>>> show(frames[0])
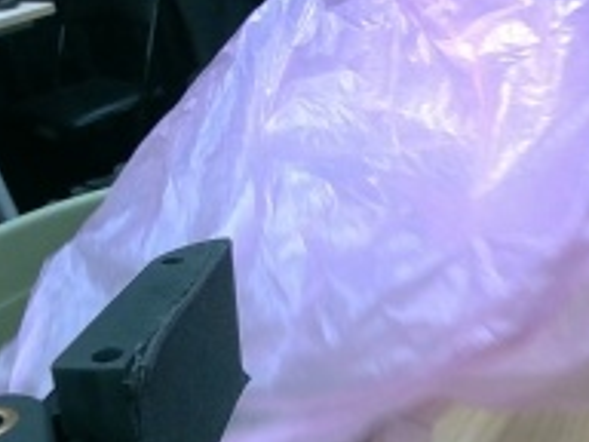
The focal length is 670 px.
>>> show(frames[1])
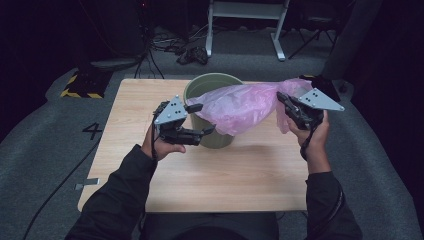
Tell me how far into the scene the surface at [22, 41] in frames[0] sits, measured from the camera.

2.15m

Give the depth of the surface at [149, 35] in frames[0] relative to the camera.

1.95m

